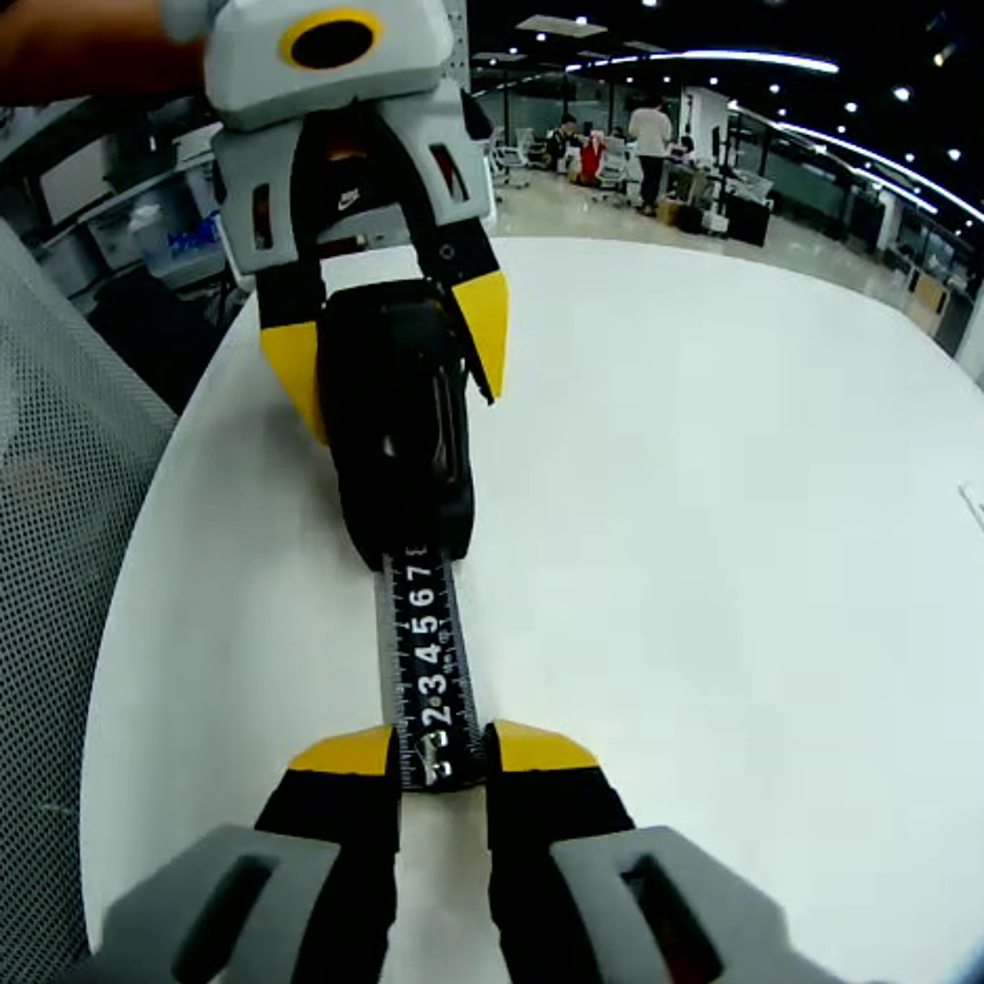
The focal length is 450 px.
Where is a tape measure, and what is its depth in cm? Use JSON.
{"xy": [436, 722], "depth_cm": 11.4}
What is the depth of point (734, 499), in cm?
17.9
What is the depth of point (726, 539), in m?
0.165
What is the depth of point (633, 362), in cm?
25.4
